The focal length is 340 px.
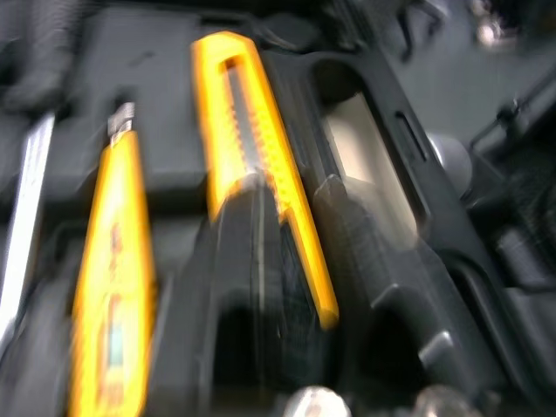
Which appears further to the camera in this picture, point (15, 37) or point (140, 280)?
point (15, 37)

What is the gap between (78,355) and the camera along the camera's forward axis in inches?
3.09

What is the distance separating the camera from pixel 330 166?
122 millimetres

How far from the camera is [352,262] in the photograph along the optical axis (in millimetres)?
65

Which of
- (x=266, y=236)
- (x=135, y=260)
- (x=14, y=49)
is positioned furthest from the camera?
(x=14, y=49)

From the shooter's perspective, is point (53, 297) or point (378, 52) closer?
point (53, 297)

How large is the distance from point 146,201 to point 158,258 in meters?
0.020

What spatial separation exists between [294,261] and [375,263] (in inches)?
1.13

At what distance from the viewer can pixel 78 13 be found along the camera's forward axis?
150mm

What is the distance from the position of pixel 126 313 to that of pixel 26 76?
4.19 inches

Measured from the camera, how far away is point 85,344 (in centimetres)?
7.9

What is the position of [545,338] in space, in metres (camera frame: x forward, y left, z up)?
(0.096, -0.076, -0.037)

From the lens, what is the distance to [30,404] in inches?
2.84

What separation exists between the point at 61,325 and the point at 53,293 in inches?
0.41

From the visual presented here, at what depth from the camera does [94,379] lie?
7.6 centimetres

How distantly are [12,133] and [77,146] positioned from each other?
22mm

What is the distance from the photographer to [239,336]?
57mm

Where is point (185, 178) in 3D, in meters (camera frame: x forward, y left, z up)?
(0.111, 0.030, 0.010)

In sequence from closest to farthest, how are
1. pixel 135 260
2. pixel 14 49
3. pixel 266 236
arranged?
pixel 266 236
pixel 135 260
pixel 14 49

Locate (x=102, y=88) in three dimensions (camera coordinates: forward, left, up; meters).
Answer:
(0.131, 0.068, 0.046)

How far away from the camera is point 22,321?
8.3cm

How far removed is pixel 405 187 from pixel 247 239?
9.0 cm

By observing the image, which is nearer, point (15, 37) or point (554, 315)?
point (554, 315)
